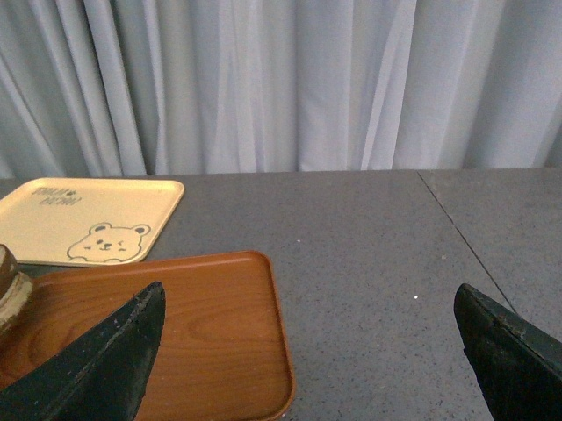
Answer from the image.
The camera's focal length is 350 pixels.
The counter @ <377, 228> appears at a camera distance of 0.532 m.
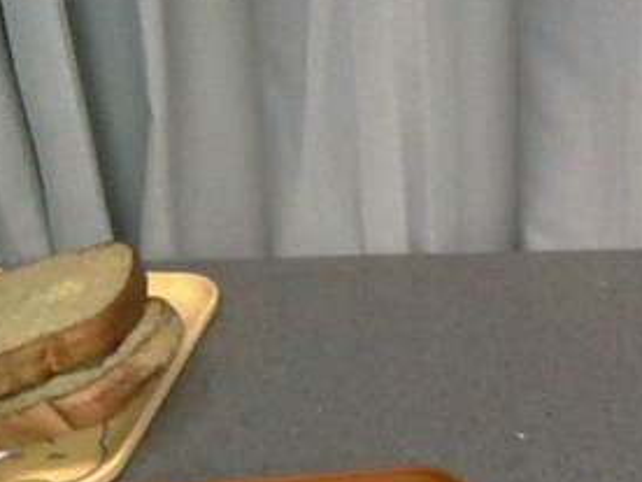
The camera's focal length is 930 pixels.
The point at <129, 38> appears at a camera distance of 0.657 m.
